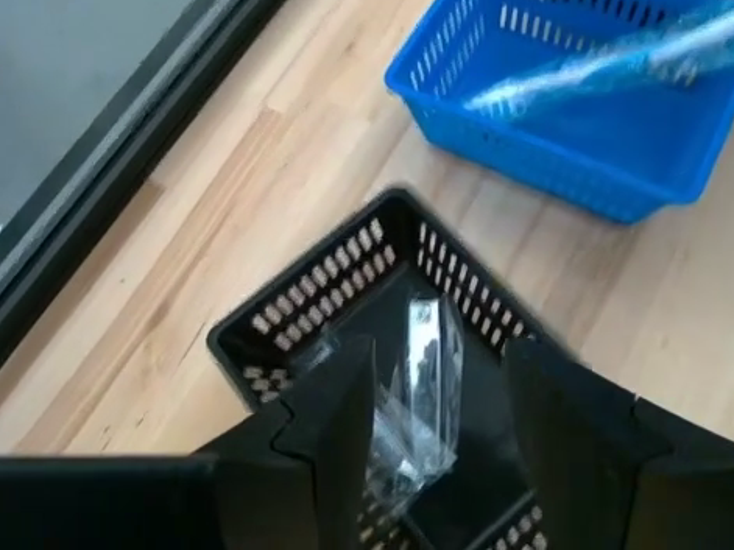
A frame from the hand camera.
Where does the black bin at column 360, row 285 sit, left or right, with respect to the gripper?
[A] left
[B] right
[A]
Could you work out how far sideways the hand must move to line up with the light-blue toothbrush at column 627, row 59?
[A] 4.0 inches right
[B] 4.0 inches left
[A]
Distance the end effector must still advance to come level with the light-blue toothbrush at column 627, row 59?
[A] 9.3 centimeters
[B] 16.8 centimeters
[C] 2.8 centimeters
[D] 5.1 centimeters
[B]
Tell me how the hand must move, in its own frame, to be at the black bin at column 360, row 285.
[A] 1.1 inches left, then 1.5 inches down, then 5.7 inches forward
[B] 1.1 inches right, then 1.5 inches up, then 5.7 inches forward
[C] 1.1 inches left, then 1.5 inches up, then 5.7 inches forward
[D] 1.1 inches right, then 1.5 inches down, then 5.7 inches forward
[A]
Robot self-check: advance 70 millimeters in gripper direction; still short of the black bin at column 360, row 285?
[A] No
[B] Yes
[B]
